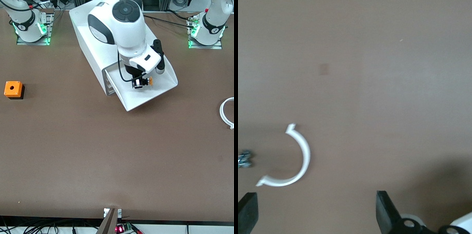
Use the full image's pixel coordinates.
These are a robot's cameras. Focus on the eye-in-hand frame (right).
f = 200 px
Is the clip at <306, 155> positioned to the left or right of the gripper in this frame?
left
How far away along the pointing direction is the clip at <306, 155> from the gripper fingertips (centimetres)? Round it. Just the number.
37
